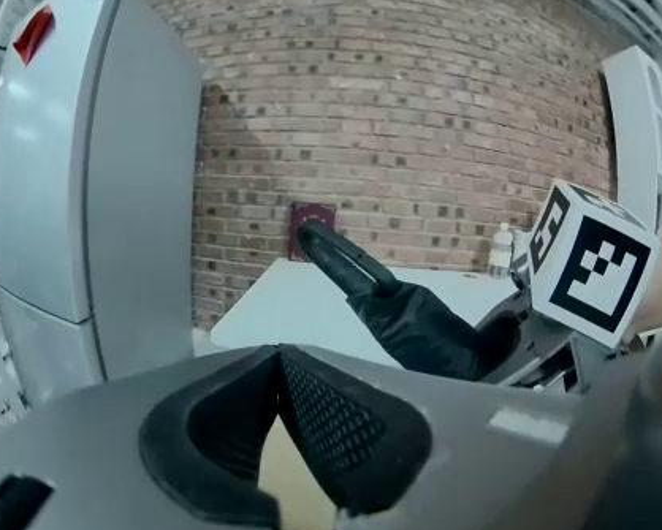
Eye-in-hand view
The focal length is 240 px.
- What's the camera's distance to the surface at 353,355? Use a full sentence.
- The camera is separated from the surface at 353,355 by 38.1 centimetres.
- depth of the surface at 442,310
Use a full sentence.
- The camera is separated from the surface at 442,310 by 20.5 centimetres.
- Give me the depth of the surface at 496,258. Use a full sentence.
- The surface at 496,258 is at a depth of 88.1 centimetres.
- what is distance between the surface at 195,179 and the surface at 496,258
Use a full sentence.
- A straight line from the surface at 195,179 to the surface at 496,258 would be 124.3 centimetres long.
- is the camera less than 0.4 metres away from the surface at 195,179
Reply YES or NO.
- NO
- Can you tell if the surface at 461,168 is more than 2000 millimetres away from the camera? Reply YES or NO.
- NO
